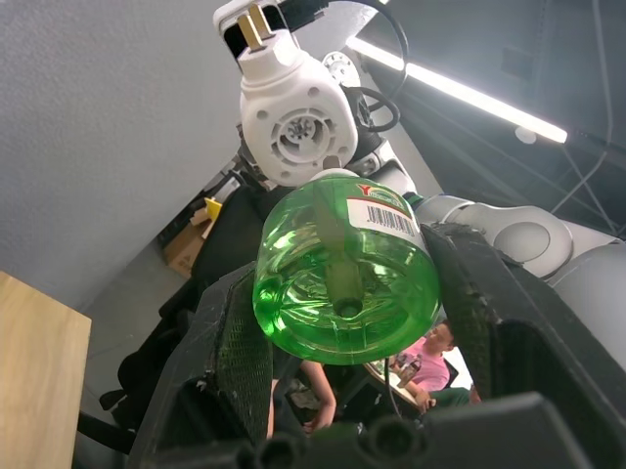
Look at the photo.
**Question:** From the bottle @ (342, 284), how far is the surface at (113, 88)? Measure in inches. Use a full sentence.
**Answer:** The estimated distance from the surface at (113, 88) to the bottle @ (342, 284) is 24.4in.

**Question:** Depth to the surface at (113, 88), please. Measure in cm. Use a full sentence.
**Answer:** The surface at (113, 88) lies at roughly 57.4cm from the camera.

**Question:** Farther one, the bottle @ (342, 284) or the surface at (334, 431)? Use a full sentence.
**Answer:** Of the bottle @ (342, 284) and the surface at (334, 431), the one sitting further away is the bottle @ (342, 284).

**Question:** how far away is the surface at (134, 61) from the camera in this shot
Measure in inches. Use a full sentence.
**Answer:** The camera sees the surface at (134, 61) at a depth of 22.2in.

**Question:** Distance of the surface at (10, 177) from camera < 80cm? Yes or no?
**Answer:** Yes.

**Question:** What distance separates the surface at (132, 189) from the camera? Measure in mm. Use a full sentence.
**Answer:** In camera coordinates, the surface at (132, 189) has a depth of 745mm.

